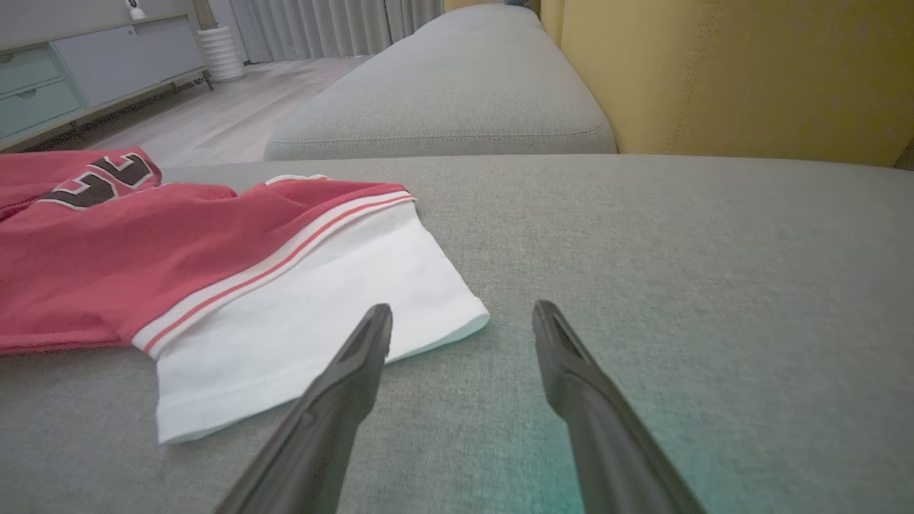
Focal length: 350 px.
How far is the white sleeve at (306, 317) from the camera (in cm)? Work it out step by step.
Actual size ~ 13.7 cm
Opposite edges: (156, 374), (450, 263)
Apparent size = sqrt((450 - 156)**2 + (374 - 263)**2) = 314 px
Distance = focal length * actual size / apparent size = 350 * 13.7 / 314 = 15.3 cm
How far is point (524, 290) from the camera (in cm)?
17.1
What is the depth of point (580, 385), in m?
0.077
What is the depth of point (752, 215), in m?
0.215
